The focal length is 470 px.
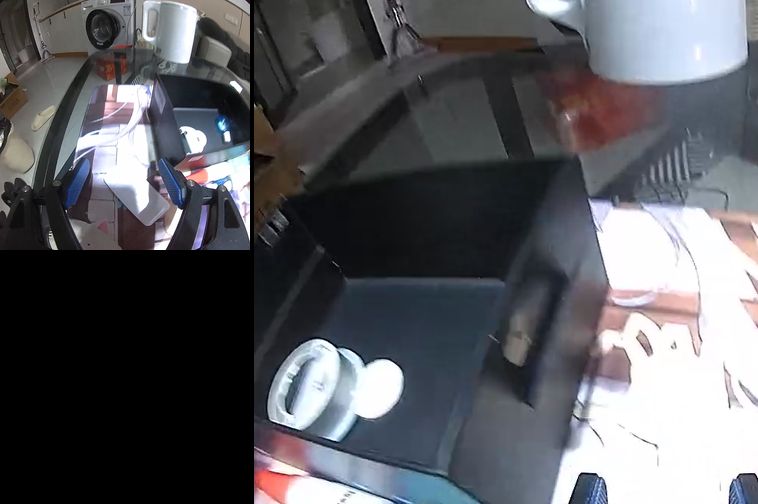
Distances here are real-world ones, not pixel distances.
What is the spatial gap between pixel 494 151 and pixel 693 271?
7.56 inches

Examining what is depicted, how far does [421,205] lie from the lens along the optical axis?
0.215 metres

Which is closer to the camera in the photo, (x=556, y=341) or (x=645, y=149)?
(x=556, y=341)

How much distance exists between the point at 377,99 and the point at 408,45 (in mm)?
467

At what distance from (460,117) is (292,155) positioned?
1857mm

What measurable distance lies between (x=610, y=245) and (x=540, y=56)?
33.0cm

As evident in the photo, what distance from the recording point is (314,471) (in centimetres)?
17.3

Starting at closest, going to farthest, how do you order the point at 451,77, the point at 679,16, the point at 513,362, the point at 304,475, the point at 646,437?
the point at 513,362 → the point at 646,437 → the point at 304,475 → the point at 679,16 → the point at 451,77

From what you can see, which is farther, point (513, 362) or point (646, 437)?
point (646, 437)

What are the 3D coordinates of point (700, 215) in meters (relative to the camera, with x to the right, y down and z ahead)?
(0.096, -0.021, 0.225)

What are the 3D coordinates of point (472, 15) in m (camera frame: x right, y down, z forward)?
(-0.229, -1.040, 1.904)

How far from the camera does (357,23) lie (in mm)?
3051

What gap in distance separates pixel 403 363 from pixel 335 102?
8.016ft

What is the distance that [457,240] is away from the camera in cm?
22.2

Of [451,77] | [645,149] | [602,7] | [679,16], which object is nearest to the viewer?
[645,149]

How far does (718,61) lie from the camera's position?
1.118 ft

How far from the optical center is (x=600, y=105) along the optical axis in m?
0.352

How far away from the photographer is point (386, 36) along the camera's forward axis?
2.263 meters

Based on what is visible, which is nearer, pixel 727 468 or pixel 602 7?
pixel 727 468

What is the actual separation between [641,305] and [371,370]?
0.429 ft

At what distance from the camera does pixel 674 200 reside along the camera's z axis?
0.794ft

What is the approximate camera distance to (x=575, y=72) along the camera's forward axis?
420mm

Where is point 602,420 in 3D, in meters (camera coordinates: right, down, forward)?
(0.035, 0.062, 0.164)
